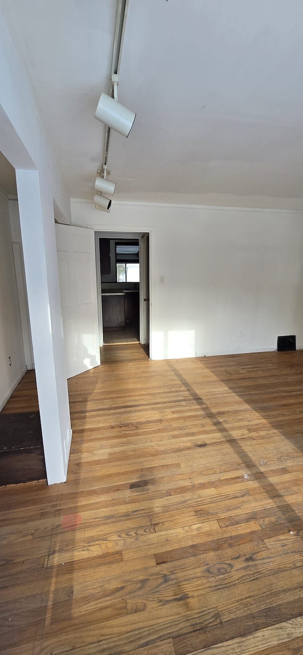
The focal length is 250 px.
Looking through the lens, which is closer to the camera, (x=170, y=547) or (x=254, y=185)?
(x=170, y=547)

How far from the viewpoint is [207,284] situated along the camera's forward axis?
4.30 m

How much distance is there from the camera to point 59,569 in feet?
4.17

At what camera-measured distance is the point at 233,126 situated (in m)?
1.80

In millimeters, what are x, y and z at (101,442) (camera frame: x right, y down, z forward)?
(-436, 1009, 2223)

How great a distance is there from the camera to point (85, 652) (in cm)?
99

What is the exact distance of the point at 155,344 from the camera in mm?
4254

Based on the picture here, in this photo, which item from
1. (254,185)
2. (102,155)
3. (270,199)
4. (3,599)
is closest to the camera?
(3,599)

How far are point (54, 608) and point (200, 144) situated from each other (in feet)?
9.85

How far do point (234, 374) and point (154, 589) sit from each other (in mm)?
2795

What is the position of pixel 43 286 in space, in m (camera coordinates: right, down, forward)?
(-0.64, -0.25, 1.52)

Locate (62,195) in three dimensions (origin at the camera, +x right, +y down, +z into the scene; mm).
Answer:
(-962, -1437, 2758)

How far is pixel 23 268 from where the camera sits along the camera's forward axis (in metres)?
3.73

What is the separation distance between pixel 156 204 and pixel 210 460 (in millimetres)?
3505

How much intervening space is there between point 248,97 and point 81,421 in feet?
9.29

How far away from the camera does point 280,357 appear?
4461 mm

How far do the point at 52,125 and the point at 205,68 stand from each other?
1.07 m

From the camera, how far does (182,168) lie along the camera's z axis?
2557mm

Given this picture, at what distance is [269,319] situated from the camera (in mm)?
4695

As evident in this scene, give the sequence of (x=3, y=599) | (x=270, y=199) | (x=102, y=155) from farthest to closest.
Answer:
(x=270, y=199)
(x=102, y=155)
(x=3, y=599)

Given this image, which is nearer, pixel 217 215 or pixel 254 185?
pixel 254 185

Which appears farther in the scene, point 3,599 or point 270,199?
point 270,199

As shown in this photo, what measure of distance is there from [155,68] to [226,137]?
86 centimetres
